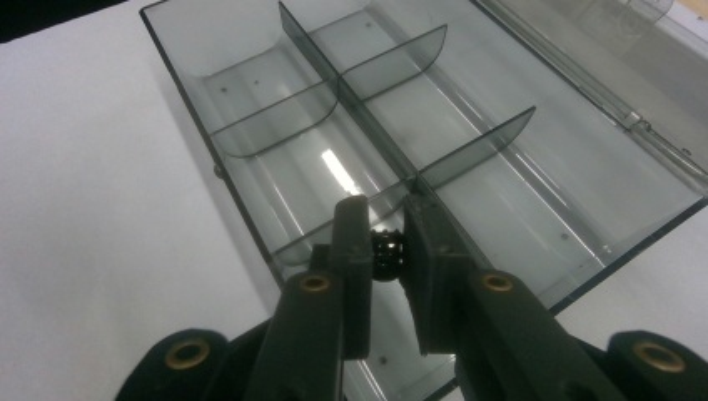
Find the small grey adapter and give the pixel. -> I can't see the small grey adapter here.
Distance of the crossing dividers at pixel <368, 107> from the lens? -> The crossing dividers at pixel <368, 107> are at a depth of 18.1 cm.
Tell me whether the surface at <608, 314> is closer to the camera than the box at pixel <251, 101>. -> Yep.
